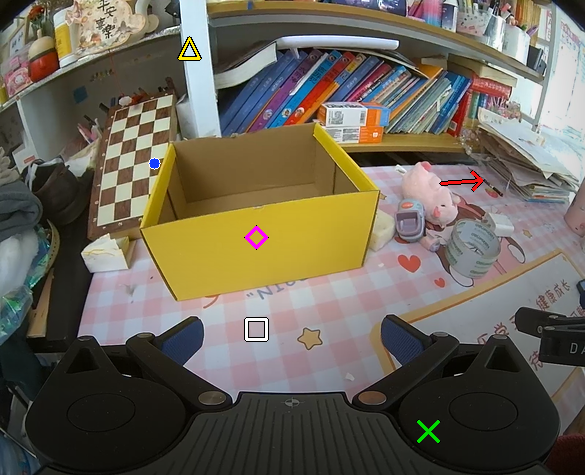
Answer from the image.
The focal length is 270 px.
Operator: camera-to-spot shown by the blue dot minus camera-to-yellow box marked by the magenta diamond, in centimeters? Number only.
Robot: 11.0
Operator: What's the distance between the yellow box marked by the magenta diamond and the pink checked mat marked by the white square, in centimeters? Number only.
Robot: 10.0
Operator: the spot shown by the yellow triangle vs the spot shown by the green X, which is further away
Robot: spot shown by the yellow triangle
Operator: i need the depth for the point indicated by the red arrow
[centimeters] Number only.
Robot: 53.8
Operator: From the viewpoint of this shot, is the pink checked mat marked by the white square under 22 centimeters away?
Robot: no
